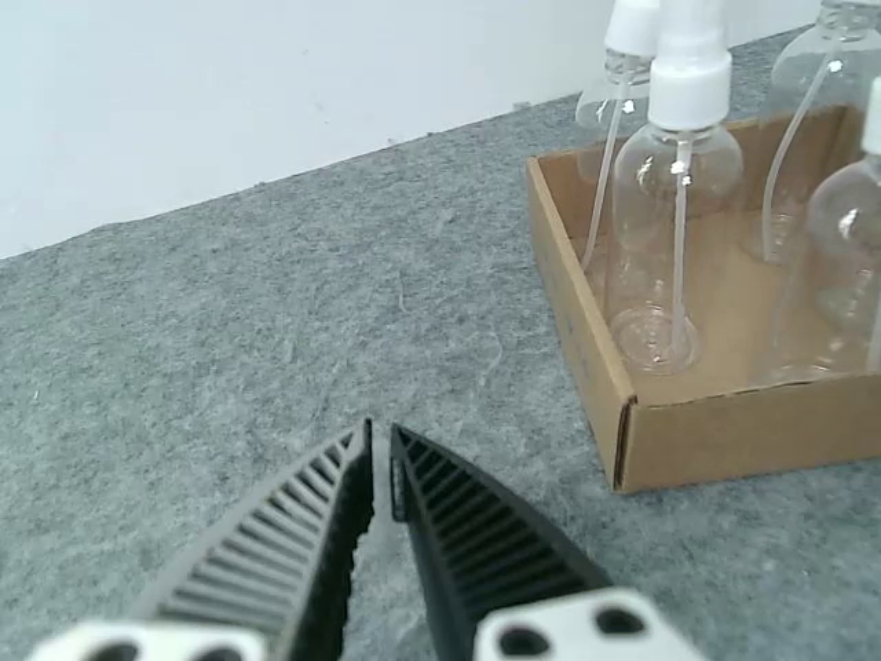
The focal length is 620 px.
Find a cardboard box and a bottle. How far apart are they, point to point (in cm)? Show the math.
Cardboard box: at (695, 426), depth: about 19.2 cm
Bottle: at (680, 164), depth: about 19.8 cm
Gap across the image: about 8.2 cm
Depth gap = 19.8 - 19.2 = 0.6 cm
Distance = sqrt(gap across the image^2 + depth gap^2) = sqrt(8.2^2 + 0.6^2) = 8.2 cm
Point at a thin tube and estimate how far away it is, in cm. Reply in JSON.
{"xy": [622, 90], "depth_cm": 23.3}
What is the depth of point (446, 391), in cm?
26.7
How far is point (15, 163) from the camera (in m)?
0.38
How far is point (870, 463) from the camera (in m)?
0.21
